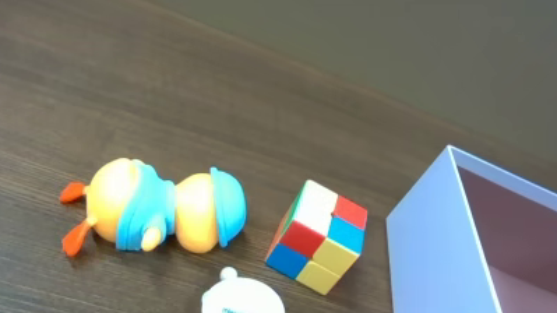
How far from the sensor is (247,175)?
1.286ft

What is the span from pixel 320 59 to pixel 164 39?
0.219 metres

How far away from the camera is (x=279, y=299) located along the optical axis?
277mm

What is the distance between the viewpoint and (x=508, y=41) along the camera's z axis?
61.4 cm

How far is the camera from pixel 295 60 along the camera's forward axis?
0.625 m

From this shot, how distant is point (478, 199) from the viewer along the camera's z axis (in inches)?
15.65

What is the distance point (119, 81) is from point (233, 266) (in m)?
0.220

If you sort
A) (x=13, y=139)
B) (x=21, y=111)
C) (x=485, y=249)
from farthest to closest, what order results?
(x=485, y=249), (x=21, y=111), (x=13, y=139)

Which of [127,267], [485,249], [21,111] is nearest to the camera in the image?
[127,267]

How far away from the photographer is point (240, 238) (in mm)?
332

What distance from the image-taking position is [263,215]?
1.184 feet

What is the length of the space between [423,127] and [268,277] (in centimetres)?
38.8

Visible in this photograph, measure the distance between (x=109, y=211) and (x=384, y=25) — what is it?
46.4cm

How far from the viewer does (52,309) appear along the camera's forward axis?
0.760 feet

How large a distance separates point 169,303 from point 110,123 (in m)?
0.173

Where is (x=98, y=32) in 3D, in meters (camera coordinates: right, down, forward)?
(-0.193, -0.132, 0.473)

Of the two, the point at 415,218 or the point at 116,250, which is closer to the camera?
the point at 116,250

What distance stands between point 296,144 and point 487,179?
173 millimetres

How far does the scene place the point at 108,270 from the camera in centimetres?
26.4

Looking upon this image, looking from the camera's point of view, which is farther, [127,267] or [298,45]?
[298,45]

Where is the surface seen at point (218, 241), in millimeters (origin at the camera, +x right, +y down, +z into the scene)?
(-40, 56, 295)

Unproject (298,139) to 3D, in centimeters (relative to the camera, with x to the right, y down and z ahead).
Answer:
(1.9, -1.8, 47.3)
